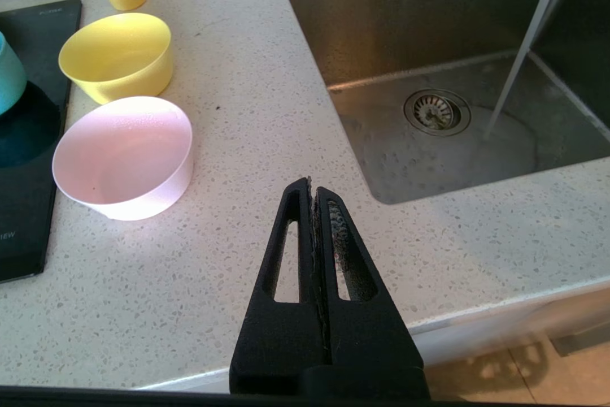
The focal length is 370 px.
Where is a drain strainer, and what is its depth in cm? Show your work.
Location: (437, 113)
Endpoints: (405, 104), (469, 120)
Apparent size = √((469 - 405)² + (120 - 104)²) = 66 px
Actual size ≈ 11.2 cm
Depth = focal length × actual size / apparent size = 370 × 11.2 / 66 = 62.8 cm
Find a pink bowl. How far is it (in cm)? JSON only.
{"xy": [123, 153], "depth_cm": 37.0}
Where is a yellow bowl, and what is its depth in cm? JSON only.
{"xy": [116, 55], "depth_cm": 43.3}
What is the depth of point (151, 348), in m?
0.276
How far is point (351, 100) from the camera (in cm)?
68.3
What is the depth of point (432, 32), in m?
0.647
